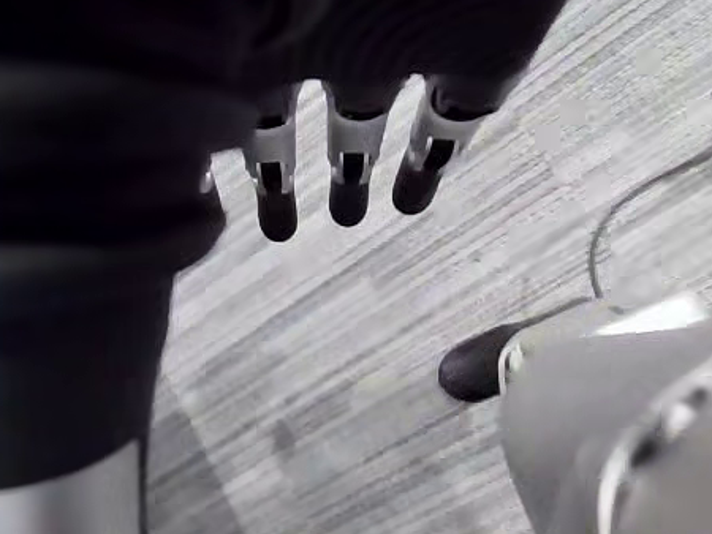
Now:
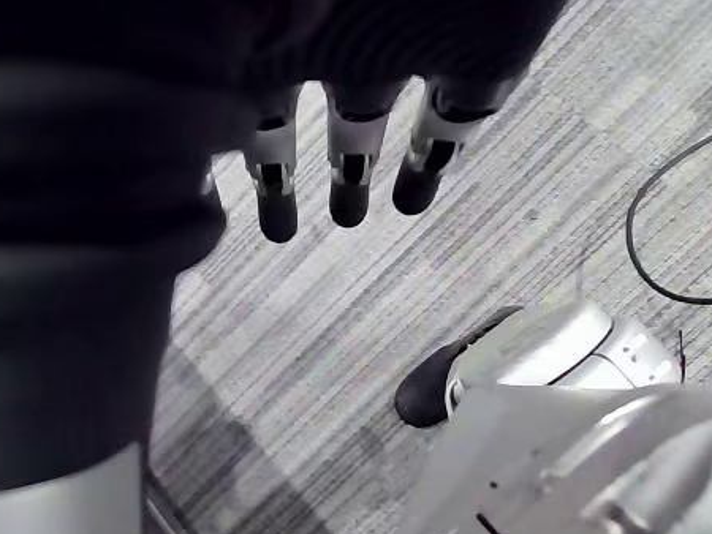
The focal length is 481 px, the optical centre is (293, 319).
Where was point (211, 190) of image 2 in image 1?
on the gripper
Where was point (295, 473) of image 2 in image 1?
[215, 446]
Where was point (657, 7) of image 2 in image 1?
[660, 58]
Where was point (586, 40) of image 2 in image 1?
[575, 82]
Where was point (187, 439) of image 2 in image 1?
hidden
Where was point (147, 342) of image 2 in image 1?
on the gripper
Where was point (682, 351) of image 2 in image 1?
hidden
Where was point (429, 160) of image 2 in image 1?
on the gripper
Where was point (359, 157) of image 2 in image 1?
on the gripper
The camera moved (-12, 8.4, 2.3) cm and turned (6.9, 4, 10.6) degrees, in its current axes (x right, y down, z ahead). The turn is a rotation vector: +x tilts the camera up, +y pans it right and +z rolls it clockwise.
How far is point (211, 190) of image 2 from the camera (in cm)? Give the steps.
Same point in image 1: it moves with the camera, so can't triangulate
Depth by eye ≈ 6.3 cm
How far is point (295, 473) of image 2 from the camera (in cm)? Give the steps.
Same point in image 1: (215, 446)
Lens distortion: small
Corrected for the turn = (215, 446) rotated by (-6.9, -4, -10.6) degrees = (208, 528)
Shift in x = 208 - 295 = -87 px
Pixels from centre = 208 - 293 = -85 px
Depth = (focal length * move right - pixels from centre * move ahead) / shift = (481 * (-12) - (-85) * 2.3) / (-87) = (-5772 - (-195.5)) / (-87) = -5576.5 / (-87) = 64.1 cm
